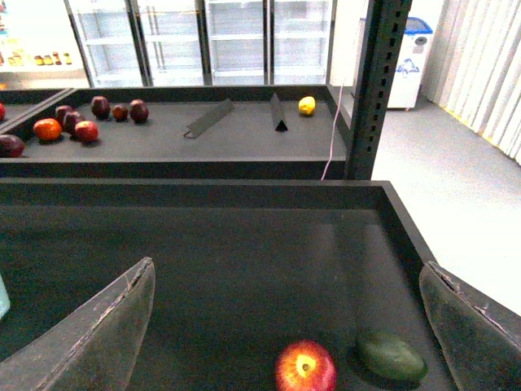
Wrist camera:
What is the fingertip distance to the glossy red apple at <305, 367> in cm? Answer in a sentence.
It measures 36.7cm.

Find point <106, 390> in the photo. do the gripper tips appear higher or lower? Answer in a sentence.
In the photo, the gripper tips appear higher than point <106, 390>.

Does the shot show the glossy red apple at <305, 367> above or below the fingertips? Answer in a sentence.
In the shot, the glossy red apple at <305, 367> is below the fingertips.

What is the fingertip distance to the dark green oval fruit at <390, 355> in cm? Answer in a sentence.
It measures 42.8cm.

